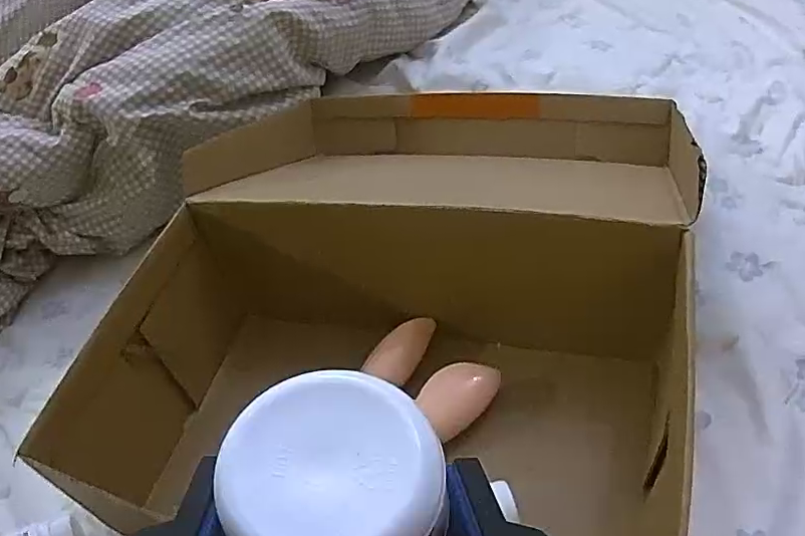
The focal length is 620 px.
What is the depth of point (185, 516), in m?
0.097
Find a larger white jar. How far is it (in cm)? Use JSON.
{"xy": [333, 488], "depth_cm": 9.5}
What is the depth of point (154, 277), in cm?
34.0
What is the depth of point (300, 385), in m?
0.105
